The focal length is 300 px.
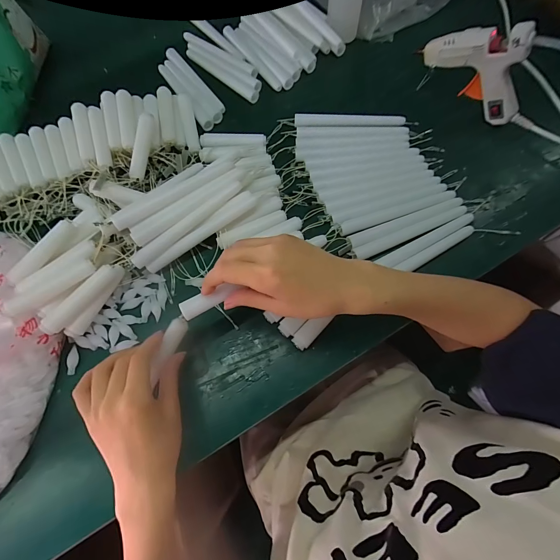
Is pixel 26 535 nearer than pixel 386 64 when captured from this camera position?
Yes

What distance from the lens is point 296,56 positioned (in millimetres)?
443

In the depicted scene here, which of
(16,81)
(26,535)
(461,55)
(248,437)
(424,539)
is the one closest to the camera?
(424,539)

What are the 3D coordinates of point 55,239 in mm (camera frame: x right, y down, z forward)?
(-256, -46, 347)

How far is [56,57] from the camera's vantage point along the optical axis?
0.483 m

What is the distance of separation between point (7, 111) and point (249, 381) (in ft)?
1.620

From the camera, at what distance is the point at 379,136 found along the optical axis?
0.416 m

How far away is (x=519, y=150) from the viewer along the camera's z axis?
38.0 cm

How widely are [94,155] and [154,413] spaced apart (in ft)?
1.047

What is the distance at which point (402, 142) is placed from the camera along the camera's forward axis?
0.397 m

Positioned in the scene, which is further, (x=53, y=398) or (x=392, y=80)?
(x=392, y=80)

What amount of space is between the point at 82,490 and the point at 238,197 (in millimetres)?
347

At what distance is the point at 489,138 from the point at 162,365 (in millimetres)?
485

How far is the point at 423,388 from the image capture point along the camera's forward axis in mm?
507

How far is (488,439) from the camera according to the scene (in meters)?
0.254

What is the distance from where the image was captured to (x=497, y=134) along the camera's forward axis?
1.289 ft

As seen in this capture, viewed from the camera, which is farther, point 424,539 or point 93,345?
point 93,345

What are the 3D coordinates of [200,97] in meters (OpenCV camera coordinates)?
(-0.113, -0.261, 0.435)

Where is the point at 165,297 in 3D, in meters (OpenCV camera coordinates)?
(-0.135, 0.021, 0.358)

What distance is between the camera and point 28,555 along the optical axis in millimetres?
289

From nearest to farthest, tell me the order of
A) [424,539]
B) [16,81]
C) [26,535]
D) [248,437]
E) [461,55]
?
[424,539], [26,535], [461,55], [16,81], [248,437]

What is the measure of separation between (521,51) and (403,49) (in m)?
0.179

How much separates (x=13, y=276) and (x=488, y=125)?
0.597 m
